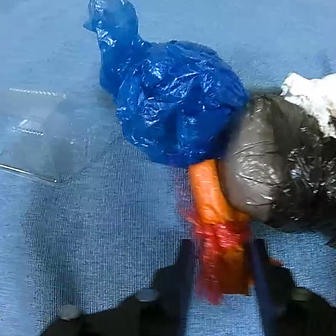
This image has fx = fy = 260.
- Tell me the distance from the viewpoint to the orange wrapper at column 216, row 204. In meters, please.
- 0.117 m
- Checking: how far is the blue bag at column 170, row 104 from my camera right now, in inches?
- 4.1 in
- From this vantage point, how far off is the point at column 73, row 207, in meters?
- 0.151 m
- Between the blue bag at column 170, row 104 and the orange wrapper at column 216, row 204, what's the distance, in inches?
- 2.0 in
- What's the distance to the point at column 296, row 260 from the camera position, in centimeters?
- 12.0 cm
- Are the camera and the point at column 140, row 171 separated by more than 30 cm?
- no
